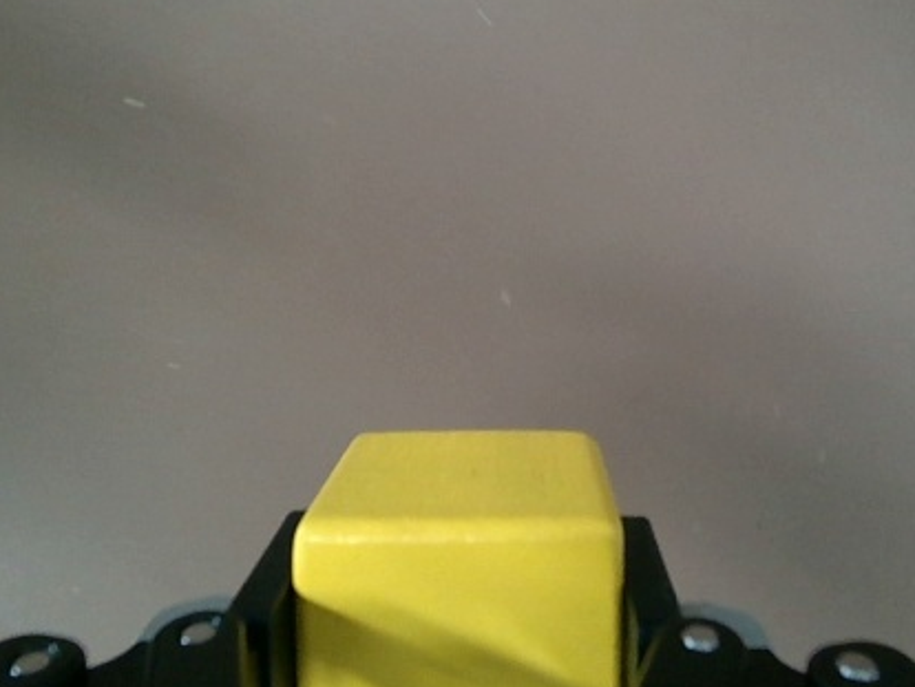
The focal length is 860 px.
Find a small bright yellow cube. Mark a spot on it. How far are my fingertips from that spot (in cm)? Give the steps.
Where the fingertips would meet: pixel (475, 562), depth ≈ 16.4 cm
Small bright yellow cube: pixel (460, 555), depth ≈ 12.9 cm
Ahead = object depth - fingertip depth = 12.9 - 16.4 = -3.5 cm
Right of the fingertips ≈ 0.0 cm
Down from the fingertips ≈ -1.4 cm
Total distance = √(ahead² + right² + down²) = √((-3.5)² + 0.0² + (-1.4)²) = 3.8 cm
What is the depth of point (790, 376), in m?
0.46
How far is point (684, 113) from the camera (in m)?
0.43
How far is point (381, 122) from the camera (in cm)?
44.4
